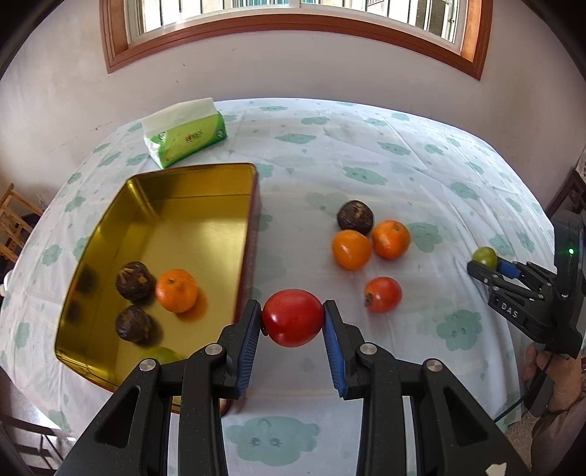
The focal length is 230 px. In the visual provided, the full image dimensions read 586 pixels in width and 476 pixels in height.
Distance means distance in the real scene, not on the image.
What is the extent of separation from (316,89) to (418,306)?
0.788 meters

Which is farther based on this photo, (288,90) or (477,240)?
(288,90)

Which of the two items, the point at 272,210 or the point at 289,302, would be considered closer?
the point at 289,302

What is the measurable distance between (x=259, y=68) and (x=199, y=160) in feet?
1.829

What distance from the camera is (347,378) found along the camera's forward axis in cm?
6.7

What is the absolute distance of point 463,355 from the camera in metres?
0.155

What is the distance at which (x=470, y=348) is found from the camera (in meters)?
0.158

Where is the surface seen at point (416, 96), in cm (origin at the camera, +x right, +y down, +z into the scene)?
(48.9, -59.7, 63.3)

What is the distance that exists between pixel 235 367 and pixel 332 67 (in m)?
0.869

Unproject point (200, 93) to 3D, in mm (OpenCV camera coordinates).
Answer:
(-342, -585, 655)

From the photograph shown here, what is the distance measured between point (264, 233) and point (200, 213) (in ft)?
0.286

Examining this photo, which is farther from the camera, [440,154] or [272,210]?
[440,154]

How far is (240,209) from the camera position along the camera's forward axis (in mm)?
258

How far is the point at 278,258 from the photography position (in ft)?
0.721

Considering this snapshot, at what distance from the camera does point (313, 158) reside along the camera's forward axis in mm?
326

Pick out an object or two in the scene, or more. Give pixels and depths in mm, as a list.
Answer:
- green tissue pack (185, 137): 307 mm

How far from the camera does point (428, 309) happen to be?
0.614 ft

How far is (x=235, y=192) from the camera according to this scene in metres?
0.266
